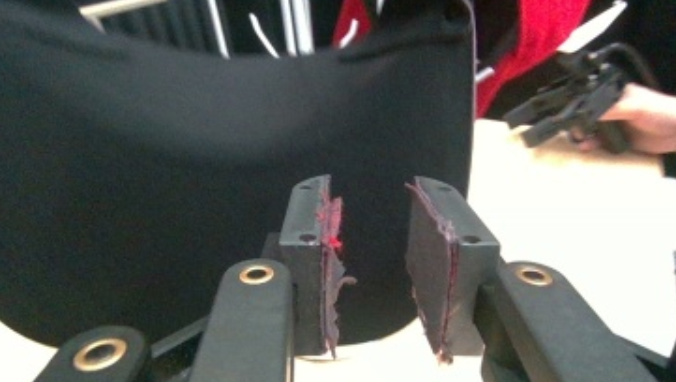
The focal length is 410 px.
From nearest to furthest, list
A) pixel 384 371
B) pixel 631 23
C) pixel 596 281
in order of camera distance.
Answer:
pixel 384 371
pixel 596 281
pixel 631 23

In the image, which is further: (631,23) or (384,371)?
(631,23)

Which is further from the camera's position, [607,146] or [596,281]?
[607,146]

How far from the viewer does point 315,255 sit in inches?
3.01

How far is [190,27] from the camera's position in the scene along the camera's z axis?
142.4 centimetres

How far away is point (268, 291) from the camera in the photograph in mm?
67

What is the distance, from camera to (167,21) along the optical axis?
4.485 feet

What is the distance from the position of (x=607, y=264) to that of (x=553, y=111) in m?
0.248

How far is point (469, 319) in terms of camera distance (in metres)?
0.080

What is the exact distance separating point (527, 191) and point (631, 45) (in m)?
0.910

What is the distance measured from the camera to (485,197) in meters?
0.484

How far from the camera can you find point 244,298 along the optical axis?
0.065 meters

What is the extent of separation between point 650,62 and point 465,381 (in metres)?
1.189

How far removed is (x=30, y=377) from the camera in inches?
12.98

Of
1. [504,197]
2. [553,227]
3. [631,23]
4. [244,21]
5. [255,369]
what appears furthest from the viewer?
[244,21]

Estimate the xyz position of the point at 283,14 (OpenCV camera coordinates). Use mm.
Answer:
(-206, -670, 1549)

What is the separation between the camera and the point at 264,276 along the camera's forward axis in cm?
7.4

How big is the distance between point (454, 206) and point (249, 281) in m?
0.047

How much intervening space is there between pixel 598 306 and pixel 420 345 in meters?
0.159

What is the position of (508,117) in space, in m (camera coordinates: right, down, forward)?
(0.239, -0.103, 0.573)

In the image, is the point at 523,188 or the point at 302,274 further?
the point at 523,188

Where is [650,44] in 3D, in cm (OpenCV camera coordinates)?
(81.7, -38.4, 107.1)
